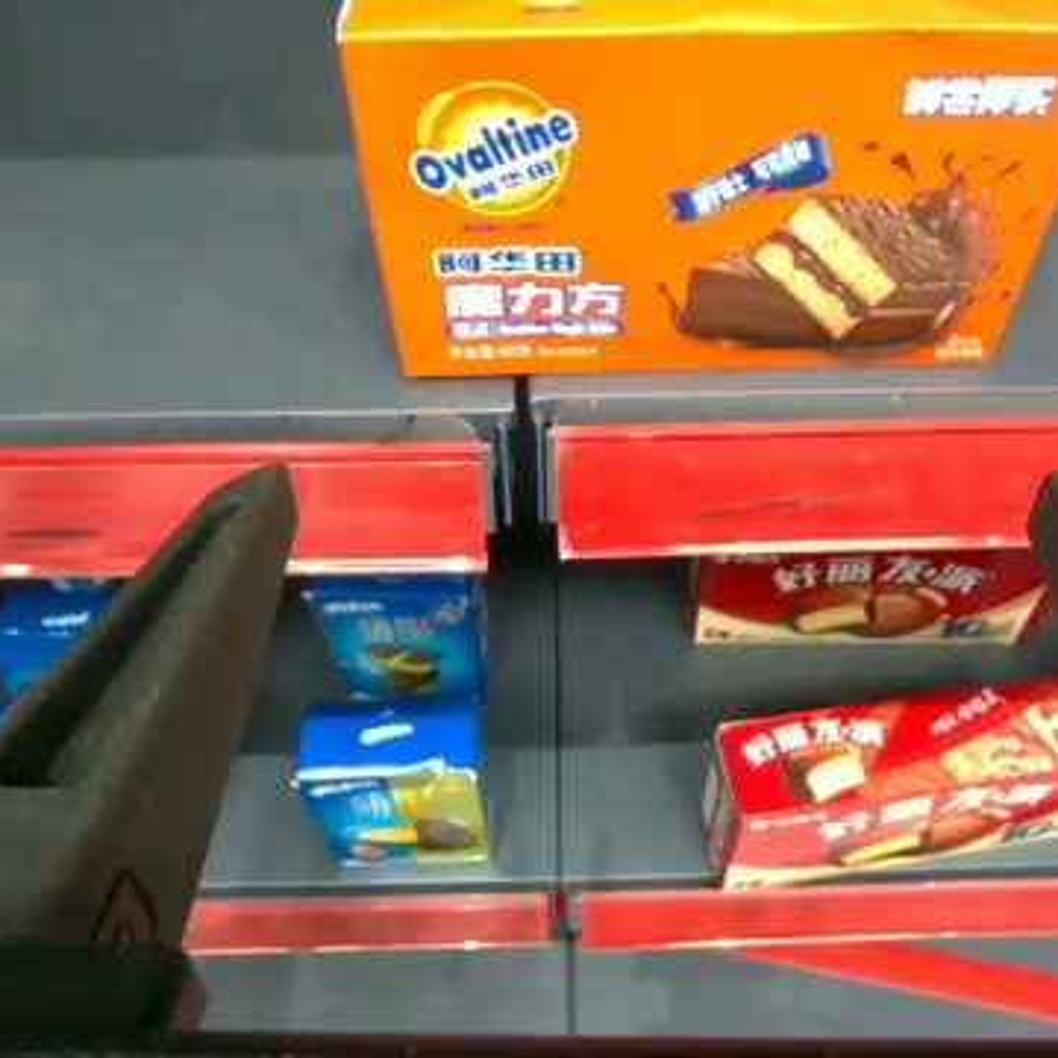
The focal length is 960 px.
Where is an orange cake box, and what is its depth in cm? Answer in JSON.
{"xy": [700, 186], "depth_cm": 24.6}
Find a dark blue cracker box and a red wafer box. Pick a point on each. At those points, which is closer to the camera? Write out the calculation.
Dark blue cracker box: pixel (407, 633), depth ≈ 60.6 cm
Red wafer box: pixel (856, 789), depth ≈ 53.6 cm
Depths: 53.6 < 60.6
Closer to the camera: red wafer box
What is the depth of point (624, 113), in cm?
23.1
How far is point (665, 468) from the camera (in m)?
0.289
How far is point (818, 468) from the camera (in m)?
0.290
